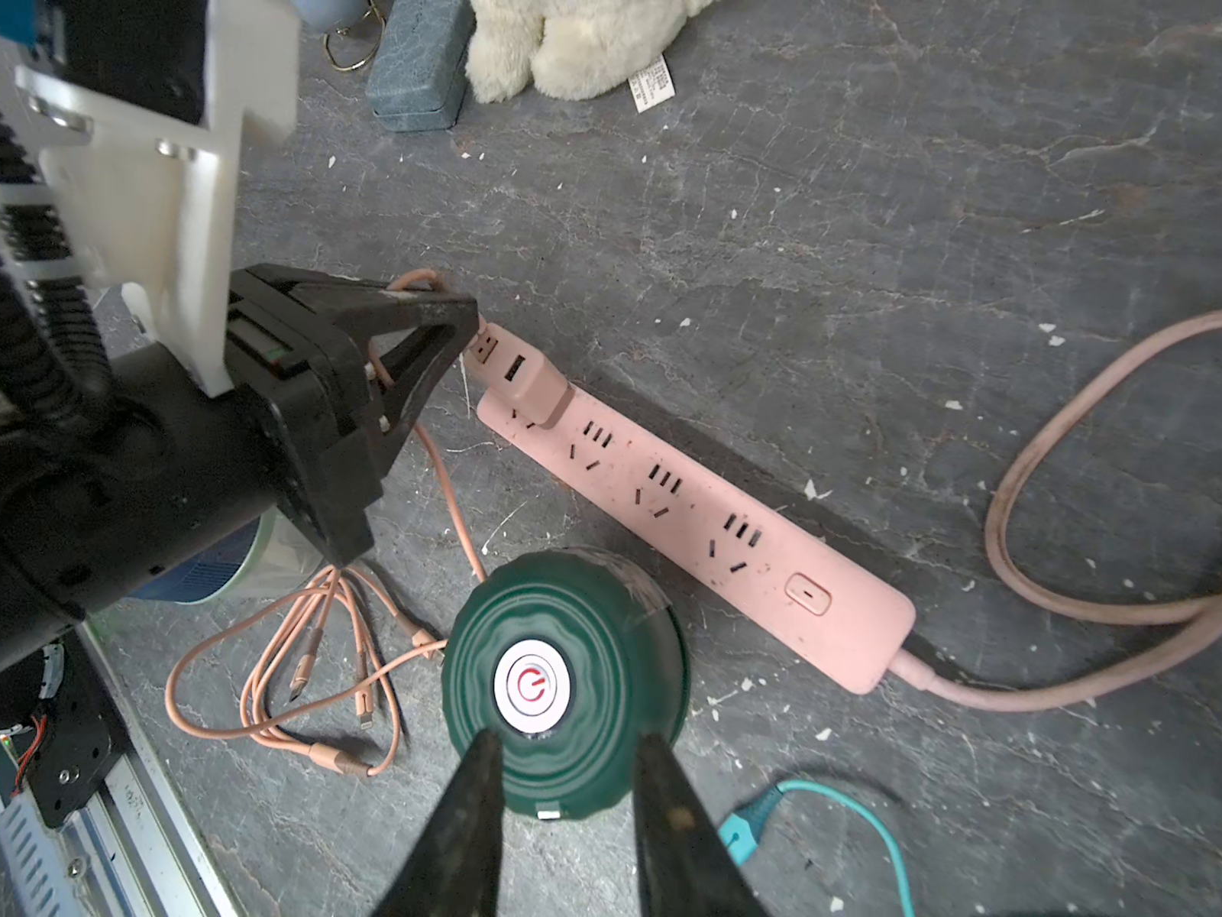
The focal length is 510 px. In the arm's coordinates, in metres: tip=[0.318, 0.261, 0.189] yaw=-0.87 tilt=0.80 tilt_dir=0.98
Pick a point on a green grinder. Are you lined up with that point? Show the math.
Green grinder: at (567, 651)
Going straight down, the gripper lands at: (636, 704)
Error right in the image: about -0.021 m
Error up in the image: about 0.014 m
Image right, in the arm's axes = (cos(yaw), sin(yaw)) = (cos(-0.87), sin(-0.87)) = (0.645, -0.764)
Image up, in the arm's axes = (-sin(yaw), cos(yaw)) = (0.764, 0.645)
Move = error right * image right + error up * image up = -0.021 * (0.645, -0.764) + 0.014 * (0.764, 0.645) = (-0.003, 0.025) m
Goal = tip + move = (0.318, 0.261) + (-0.003, 0.025) = (0.315, 0.286) m
Distance to move = sqrt((-0.003)^2 + 0.025^2) = 0.025 m
Lined up (within 0.02 m)? 0.025 >= 0.02, so no
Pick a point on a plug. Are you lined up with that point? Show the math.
Plug: at (505, 361)
Going straight down, the gripper lands at: (636, 704)
Error right in the image: about -0.062 m
Error up in the image: about 0.131 m
Image right, in the arm's axes = (cos(yaw), sin(yaw)) = (cos(-0.87), sin(-0.87)) = (0.645, -0.764)
Image up, in the arm's axes = (-sin(yaw), cos(yaw)) = (0.764, 0.645)
Move = error right * image right + error up * image up = -0.062 * (0.645, -0.764) + 0.131 * (0.764, 0.645) = (0.060, 0.132) m
Goal = tip + move = (0.318, 0.261) + (0.060, 0.132) = (0.378, 0.393) m
Distance to move = sqrt(0.060^2 + 0.132^2) = 0.145 m
Lined up (within 0.02 m)? 0.145 >= 0.02, so no
